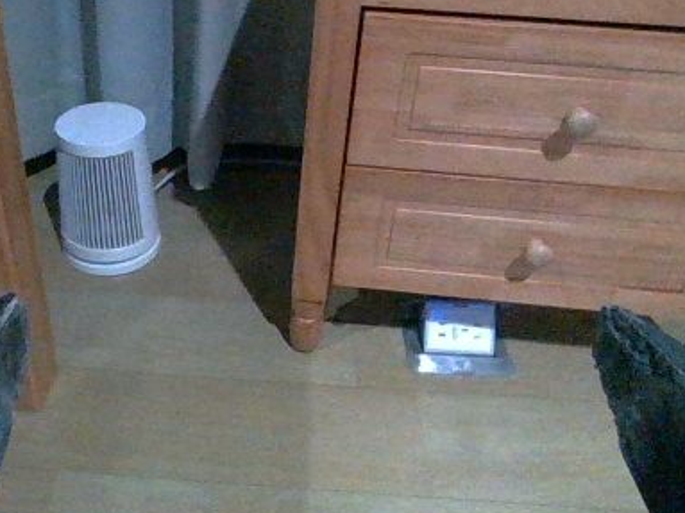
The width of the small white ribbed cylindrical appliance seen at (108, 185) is 12.0 cm.
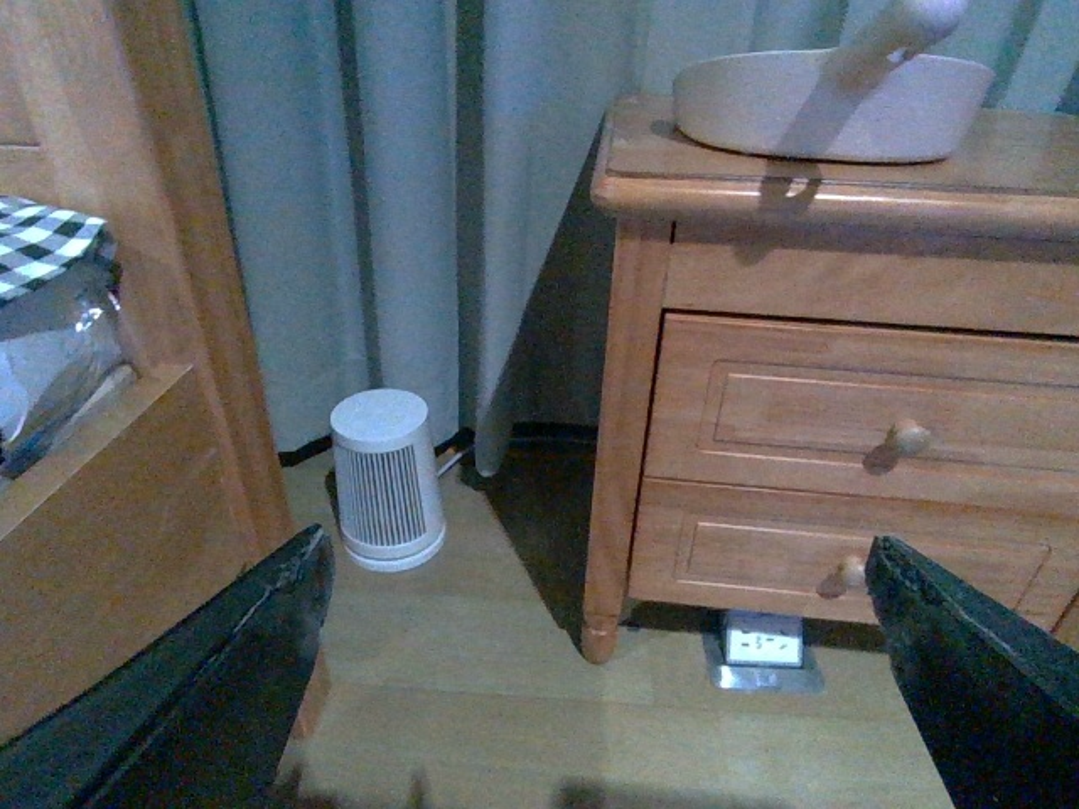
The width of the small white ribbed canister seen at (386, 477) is 12.0 cm.
